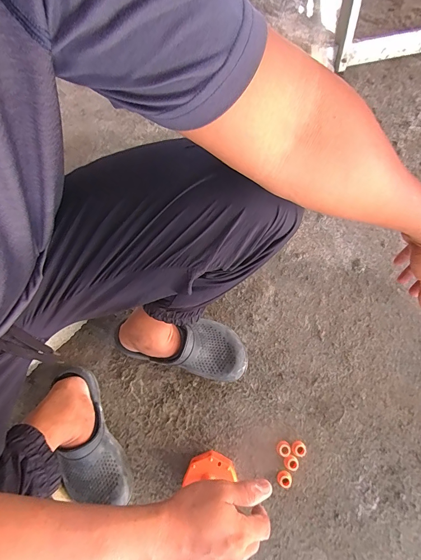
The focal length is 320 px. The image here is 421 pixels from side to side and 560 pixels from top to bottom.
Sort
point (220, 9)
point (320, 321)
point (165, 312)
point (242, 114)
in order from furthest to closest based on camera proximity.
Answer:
point (320, 321) → point (165, 312) → point (242, 114) → point (220, 9)

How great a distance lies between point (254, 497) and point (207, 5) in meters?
0.436

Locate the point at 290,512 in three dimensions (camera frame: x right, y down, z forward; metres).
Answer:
(0.154, 0.447, 0.615)

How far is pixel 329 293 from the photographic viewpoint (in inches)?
29.56

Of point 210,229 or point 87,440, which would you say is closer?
point 210,229

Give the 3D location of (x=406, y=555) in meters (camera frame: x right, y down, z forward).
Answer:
(0.356, 0.503, 0.583)

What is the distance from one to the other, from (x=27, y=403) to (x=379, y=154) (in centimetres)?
77.9

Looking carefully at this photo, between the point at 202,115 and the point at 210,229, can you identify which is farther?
the point at 210,229

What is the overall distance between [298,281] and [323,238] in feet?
0.432

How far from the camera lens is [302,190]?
267 mm

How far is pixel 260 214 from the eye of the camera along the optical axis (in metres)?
0.298

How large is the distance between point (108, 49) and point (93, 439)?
61.1 centimetres

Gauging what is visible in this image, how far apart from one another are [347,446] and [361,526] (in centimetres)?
13.5

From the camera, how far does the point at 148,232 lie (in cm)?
34.5

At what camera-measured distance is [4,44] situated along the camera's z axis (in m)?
0.177

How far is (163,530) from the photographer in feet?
1.027

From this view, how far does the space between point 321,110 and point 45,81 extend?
18.5cm

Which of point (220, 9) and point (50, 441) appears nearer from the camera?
point (220, 9)

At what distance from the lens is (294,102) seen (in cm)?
22.5

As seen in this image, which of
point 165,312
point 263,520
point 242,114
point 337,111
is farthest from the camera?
point 165,312

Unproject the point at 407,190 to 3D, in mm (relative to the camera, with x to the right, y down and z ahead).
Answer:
(190, -86, 310)

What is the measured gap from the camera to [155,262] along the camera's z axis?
1.164 ft

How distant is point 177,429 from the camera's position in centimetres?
67.2
